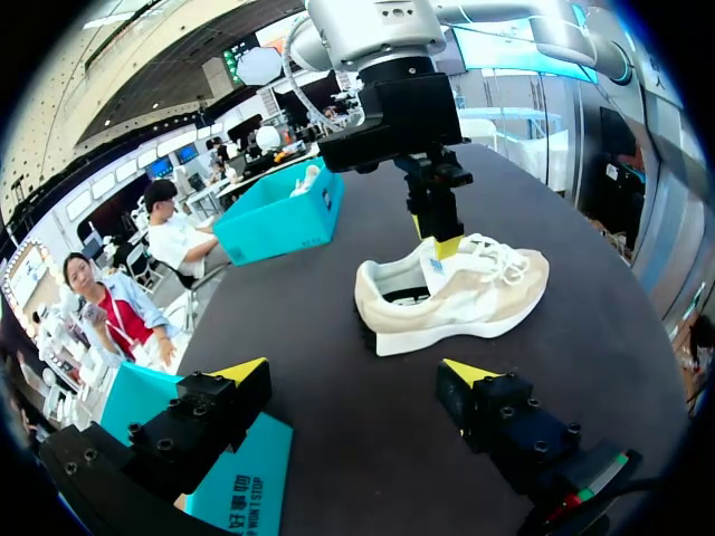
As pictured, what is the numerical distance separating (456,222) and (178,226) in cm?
170.9

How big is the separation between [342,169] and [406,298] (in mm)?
202

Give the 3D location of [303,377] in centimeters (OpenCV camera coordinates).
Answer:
(-7.4, 15.1, 31.2)

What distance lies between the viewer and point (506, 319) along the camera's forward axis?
0.823 ft

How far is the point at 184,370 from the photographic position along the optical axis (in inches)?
14.94

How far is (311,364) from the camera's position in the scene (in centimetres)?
32.7

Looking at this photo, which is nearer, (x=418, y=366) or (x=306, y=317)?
(x=418, y=366)

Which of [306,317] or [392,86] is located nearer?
[392,86]

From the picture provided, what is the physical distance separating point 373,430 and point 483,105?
5931mm

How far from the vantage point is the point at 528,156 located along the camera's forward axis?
1502mm

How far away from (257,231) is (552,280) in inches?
24.79

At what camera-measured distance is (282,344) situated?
0.37 metres

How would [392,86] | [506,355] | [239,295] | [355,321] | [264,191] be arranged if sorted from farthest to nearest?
[264,191]
[239,295]
[355,321]
[506,355]
[392,86]

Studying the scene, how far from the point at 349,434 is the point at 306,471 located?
0.07 meters

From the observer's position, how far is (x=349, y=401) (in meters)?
0.27

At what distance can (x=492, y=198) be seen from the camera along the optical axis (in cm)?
50.9

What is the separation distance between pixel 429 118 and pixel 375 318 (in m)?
0.21

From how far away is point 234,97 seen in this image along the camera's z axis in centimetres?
514.7

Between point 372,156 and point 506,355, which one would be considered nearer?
point 372,156

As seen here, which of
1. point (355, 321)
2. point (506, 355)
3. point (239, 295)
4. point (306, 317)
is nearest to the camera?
point (506, 355)

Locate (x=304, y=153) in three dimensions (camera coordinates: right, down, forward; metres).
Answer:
(-0.482, -1.145, 2.014)

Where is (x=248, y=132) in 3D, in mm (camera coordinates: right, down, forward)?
(-3109, -4131, 5506)

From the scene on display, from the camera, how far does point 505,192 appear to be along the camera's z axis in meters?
0.51
